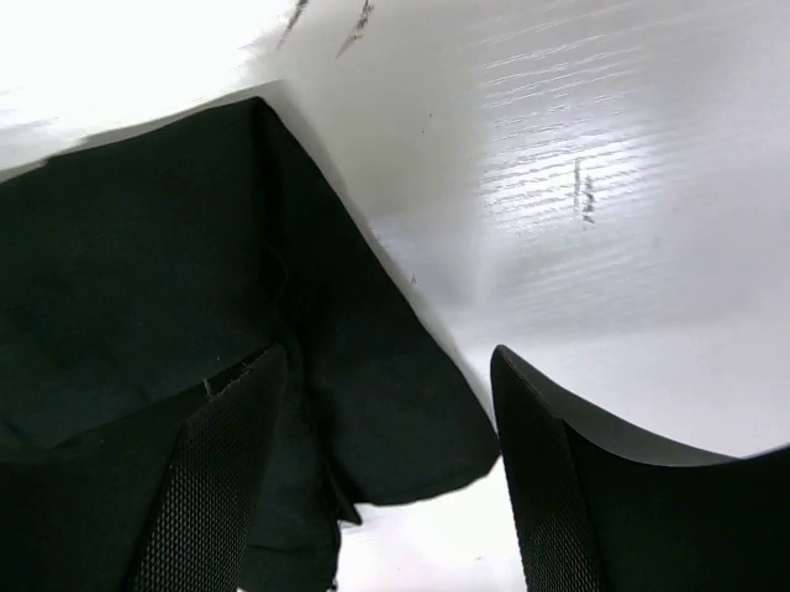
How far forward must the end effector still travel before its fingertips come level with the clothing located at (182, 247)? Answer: 0.5 in.
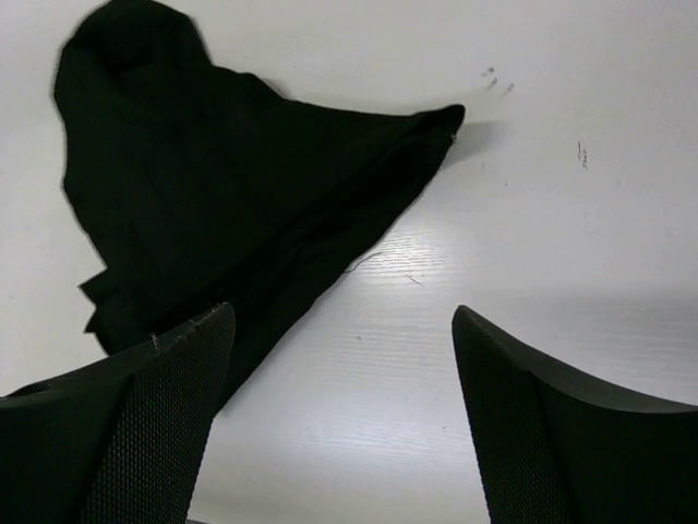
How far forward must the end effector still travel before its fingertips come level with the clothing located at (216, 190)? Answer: 8.9 in.
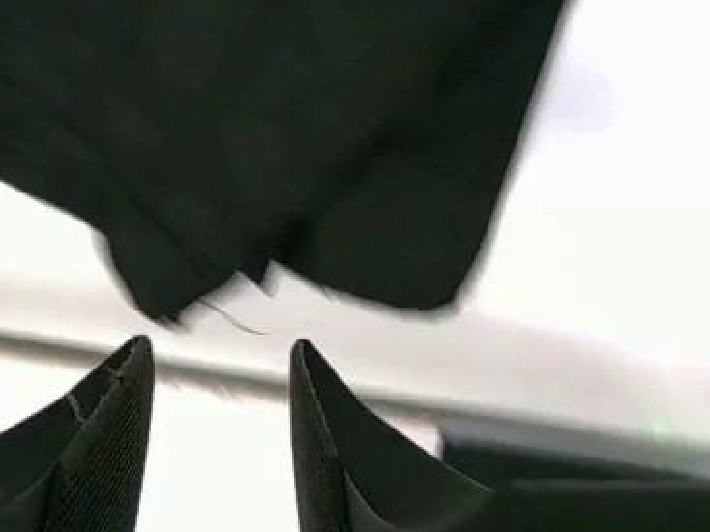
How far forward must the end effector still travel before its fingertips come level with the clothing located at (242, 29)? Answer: 5.6 in.
